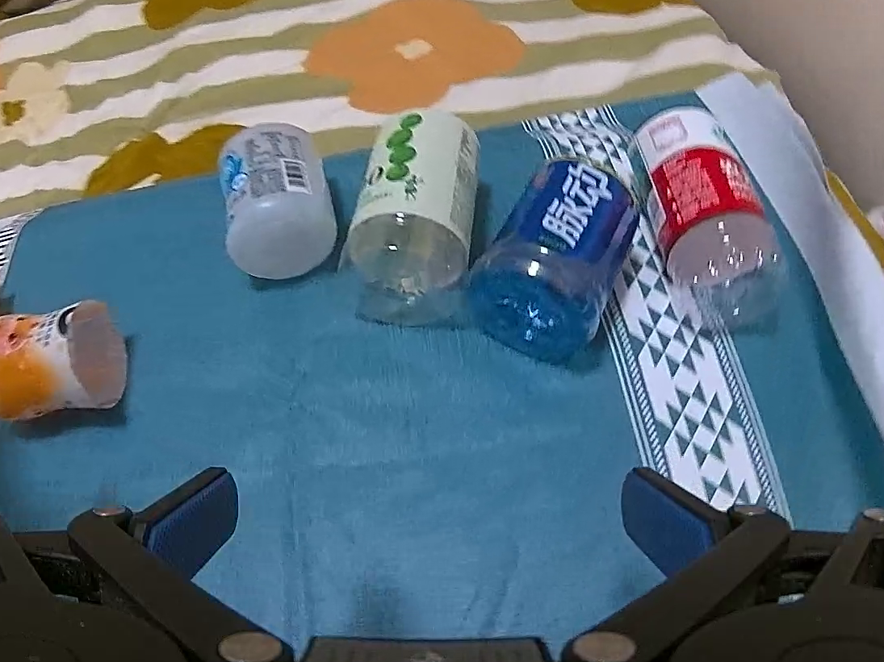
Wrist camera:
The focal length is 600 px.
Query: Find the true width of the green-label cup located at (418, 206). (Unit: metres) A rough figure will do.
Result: 0.06
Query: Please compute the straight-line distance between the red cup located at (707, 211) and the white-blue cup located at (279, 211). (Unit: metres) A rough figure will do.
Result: 0.22
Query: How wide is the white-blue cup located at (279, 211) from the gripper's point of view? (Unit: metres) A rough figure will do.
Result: 0.06
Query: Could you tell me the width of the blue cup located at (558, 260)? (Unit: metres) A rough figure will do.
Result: 0.06
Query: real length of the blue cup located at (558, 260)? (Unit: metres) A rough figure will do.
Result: 0.10
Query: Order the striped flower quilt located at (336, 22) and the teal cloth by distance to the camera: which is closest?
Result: teal cloth
